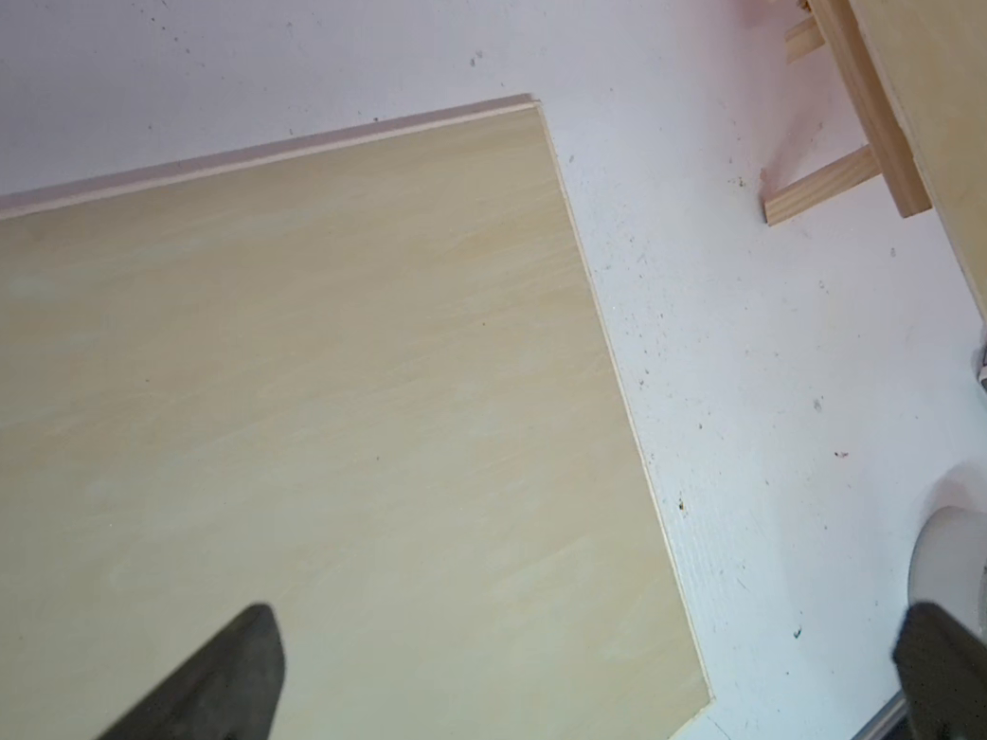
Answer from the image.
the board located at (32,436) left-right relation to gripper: left
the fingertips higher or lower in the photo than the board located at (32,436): lower
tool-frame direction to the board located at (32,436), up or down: down
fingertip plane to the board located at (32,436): 10 cm
